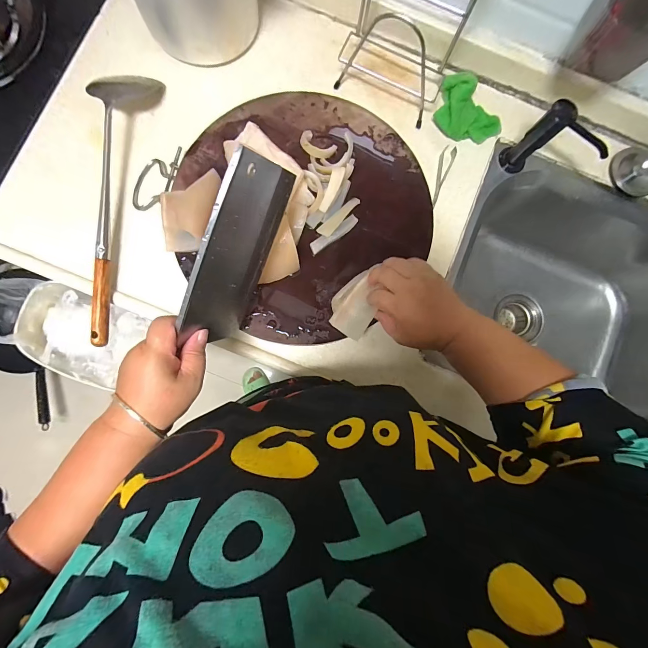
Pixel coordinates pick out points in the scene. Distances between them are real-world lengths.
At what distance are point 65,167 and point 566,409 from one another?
732mm

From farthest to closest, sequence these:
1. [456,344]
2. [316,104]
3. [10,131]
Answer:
[10,131]
[316,104]
[456,344]

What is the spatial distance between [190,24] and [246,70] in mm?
92

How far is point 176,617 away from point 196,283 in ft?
0.726

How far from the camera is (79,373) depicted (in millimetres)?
563

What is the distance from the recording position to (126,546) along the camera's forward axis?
16.4 centimetres

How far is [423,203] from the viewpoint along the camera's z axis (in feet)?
1.541

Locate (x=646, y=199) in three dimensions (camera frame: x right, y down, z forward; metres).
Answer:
(0.561, -0.217, 0.549)

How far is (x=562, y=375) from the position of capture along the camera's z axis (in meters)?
0.301

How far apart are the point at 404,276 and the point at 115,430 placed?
1.066 ft

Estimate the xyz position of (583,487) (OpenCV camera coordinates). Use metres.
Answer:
(0.186, 0.117, 0.226)

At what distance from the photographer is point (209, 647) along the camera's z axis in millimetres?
133

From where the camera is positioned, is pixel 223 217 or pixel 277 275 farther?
pixel 277 275

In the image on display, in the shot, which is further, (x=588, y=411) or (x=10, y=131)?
(x=10, y=131)

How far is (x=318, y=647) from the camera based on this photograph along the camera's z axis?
13.4 cm

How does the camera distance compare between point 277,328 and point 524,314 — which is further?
point 524,314

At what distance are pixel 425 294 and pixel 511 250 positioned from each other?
508mm

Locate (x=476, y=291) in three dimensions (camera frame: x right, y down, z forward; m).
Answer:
(0.345, -0.072, 0.712)

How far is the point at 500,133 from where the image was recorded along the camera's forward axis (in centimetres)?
55.1

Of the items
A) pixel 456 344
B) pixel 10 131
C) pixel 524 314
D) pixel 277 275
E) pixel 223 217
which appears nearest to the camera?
pixel 223 217

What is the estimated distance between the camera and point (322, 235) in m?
0.443

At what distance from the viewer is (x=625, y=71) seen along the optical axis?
1.346 feet

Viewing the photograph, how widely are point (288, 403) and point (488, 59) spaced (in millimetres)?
622
